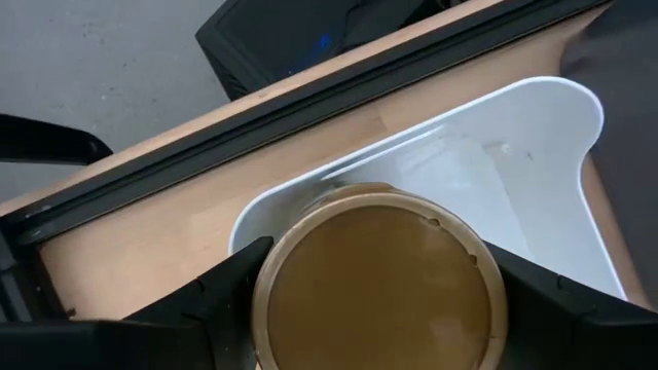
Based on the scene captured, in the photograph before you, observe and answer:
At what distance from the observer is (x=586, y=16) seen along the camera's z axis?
0.182 meters

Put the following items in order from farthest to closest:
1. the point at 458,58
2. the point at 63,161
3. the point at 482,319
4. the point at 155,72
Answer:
1. the point at 155,72
2. the point at 63,161
3. the point at 458,58
4. the point at 482,319

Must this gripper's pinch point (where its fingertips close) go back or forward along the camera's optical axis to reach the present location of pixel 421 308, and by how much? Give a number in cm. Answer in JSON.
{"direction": "back", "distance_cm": 3.1}

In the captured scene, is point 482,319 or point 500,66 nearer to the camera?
point 482,319

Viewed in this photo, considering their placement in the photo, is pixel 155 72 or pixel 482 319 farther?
pixel 155 72

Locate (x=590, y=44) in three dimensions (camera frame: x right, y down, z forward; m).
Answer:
(0.144, -0.080, 0.184)

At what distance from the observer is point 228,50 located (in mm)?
540

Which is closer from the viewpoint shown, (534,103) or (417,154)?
(534,103)

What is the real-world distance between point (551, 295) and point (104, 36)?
4.266 ft

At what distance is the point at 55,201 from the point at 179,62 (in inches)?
37.70

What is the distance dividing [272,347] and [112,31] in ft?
4.118

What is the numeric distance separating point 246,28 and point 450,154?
1.563 ft

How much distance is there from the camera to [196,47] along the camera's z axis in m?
0.997

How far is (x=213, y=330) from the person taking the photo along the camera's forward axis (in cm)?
6.2

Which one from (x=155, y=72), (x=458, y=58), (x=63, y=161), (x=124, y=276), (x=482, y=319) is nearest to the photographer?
(x=482, y=319)

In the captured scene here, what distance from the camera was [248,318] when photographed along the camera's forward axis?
3.08 inches

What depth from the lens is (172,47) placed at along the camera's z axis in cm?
100.1

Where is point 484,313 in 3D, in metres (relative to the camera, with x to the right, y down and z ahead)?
(0.036, 0.029, 0.077)

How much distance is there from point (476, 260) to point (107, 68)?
1.248 m

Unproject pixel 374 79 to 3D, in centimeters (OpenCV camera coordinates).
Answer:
(2.3, -5.8, 17.9)

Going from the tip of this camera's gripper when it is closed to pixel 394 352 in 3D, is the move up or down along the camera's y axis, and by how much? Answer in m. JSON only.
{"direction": "down", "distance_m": 0.020}

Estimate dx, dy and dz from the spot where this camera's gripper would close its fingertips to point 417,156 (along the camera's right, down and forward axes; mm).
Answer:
(37, -36, 72)

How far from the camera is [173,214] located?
196mm

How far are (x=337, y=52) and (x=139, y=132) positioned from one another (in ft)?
2.548

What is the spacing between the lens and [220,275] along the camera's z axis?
7.6cm

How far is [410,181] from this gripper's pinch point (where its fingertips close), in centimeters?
8.3

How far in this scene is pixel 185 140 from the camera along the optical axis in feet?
0.581
